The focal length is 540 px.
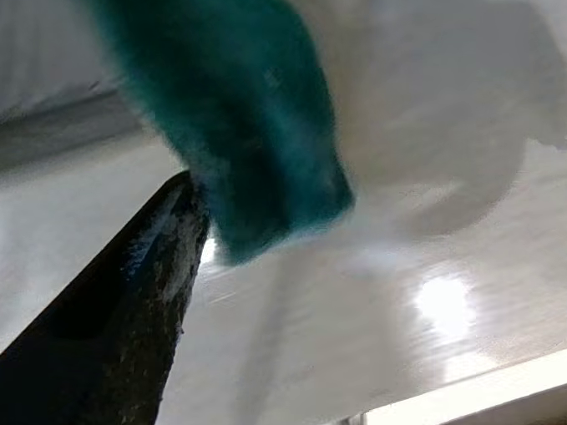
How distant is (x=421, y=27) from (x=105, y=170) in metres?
0.089

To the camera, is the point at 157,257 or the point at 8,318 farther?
the point at 8,318

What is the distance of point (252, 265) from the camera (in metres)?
0.145

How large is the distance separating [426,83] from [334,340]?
0.074 metres

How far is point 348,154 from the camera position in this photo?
0.448 ft

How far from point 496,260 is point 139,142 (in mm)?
100

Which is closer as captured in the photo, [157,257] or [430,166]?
[157,257]

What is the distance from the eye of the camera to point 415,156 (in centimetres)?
13.5

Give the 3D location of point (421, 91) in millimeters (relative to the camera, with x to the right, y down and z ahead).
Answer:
(35, -31, 131)

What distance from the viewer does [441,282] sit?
142 millimetres

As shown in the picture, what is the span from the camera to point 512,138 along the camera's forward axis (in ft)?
0.430

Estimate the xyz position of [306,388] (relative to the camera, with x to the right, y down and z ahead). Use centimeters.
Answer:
(0.7, 5.1, 15.3)

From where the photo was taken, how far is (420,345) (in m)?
0.148

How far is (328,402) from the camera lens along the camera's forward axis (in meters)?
0.155

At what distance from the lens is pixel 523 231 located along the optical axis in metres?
0.137

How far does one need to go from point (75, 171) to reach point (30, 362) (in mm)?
81

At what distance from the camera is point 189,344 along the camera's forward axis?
0.499 ft

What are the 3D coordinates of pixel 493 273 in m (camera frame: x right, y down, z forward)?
(0.058, 0.017, 0.140)

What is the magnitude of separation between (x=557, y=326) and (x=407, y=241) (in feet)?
0.172
